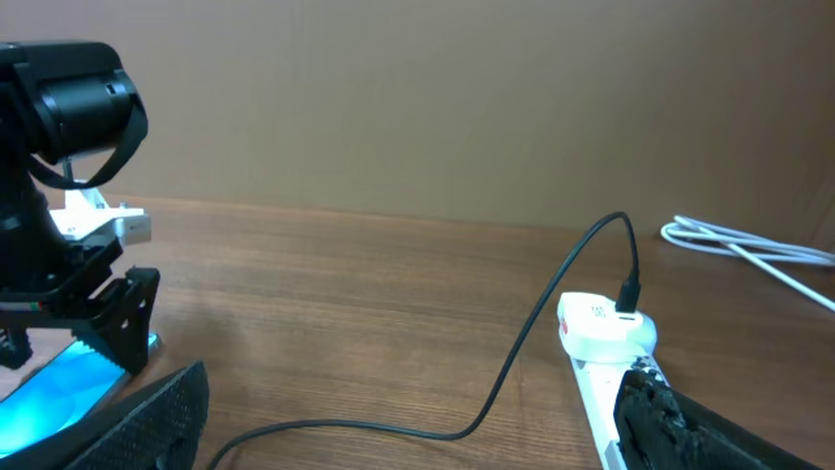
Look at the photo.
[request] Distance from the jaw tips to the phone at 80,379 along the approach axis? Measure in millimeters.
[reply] 170 millimetres.
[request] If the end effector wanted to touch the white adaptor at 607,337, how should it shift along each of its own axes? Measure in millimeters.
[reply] Right: 148 millimetres, down: 136 millimetres and forward: 191 millimetres.
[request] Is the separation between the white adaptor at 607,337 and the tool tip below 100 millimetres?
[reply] No.
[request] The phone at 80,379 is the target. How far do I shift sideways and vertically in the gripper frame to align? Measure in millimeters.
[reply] Left: 254 millimetres and down: 162 millimetres.
